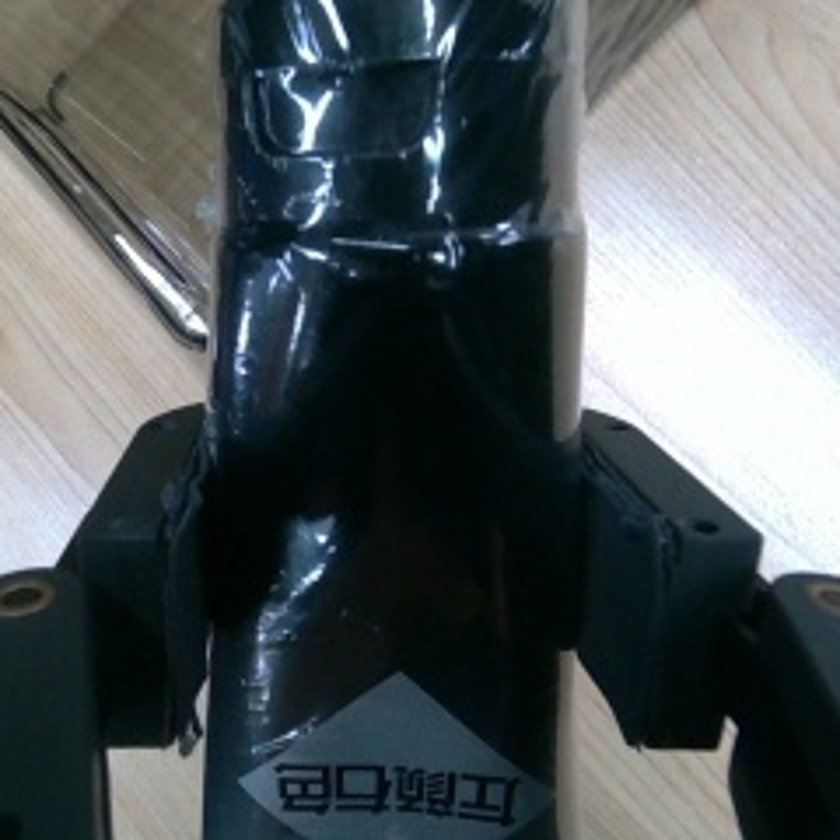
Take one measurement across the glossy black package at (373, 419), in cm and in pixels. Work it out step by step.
Real span ≈ 3.9 cm
Endpoints: (209, 418), (576, 421)
Apparent span = √((576 - 209)² + (421 - 418)²) = 367 px
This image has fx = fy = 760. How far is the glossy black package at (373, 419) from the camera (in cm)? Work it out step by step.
Depth = focal length × real span / apparent span = 760 × 3.9 / 367 = 8.1 cm
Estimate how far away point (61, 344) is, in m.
0.272
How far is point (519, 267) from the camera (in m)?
0.072
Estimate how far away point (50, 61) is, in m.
0.280
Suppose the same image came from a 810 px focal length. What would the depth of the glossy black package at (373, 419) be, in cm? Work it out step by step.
Depth = focal length × real span / apparent span = 810 × 3.9 / 367 = 8.6 cm
